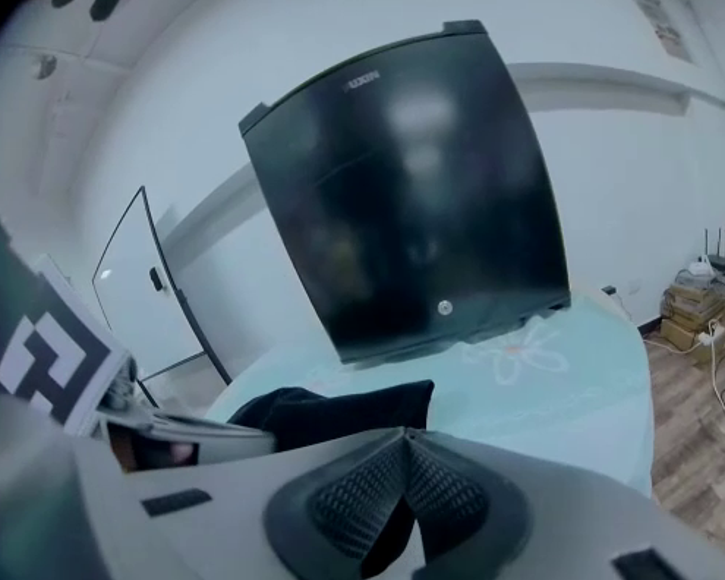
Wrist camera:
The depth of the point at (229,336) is 131.2 centimeters.
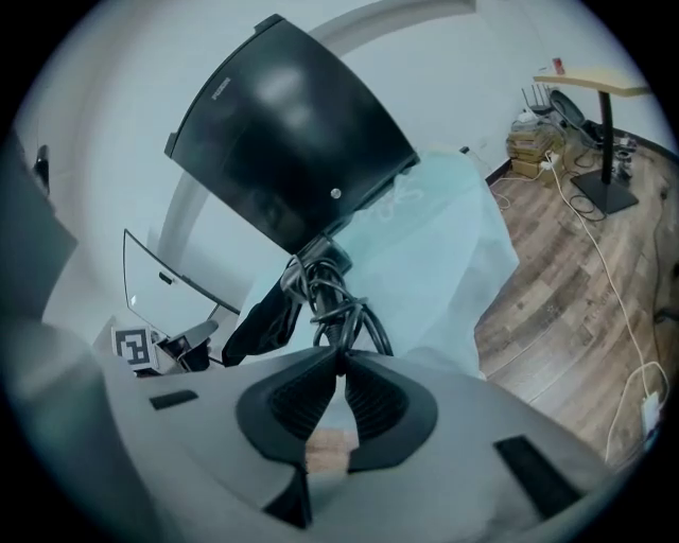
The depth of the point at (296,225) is 36.9 centimeters.
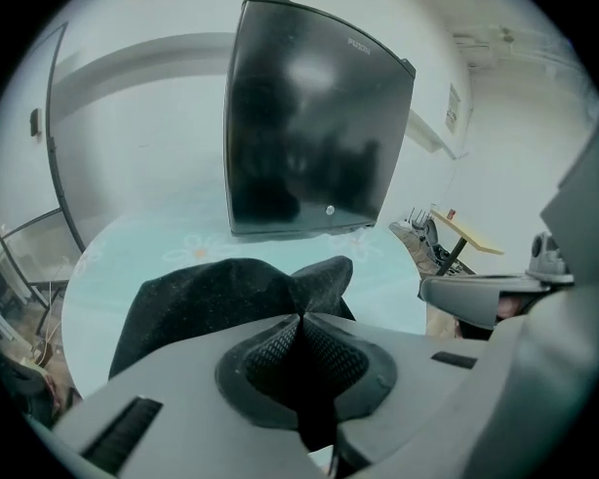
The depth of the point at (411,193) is 147.8 centimeters.
